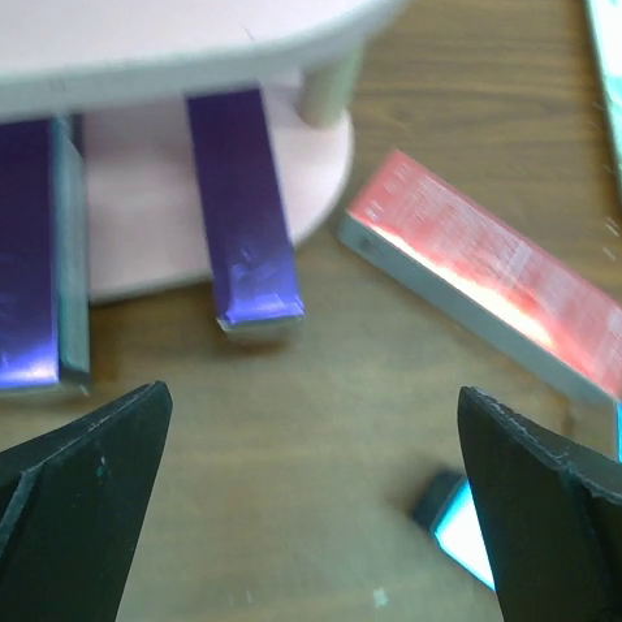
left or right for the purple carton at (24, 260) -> Left, no doubt.
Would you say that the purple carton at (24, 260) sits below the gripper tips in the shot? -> No.
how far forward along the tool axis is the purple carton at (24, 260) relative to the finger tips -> Around 8.7 cm to go.
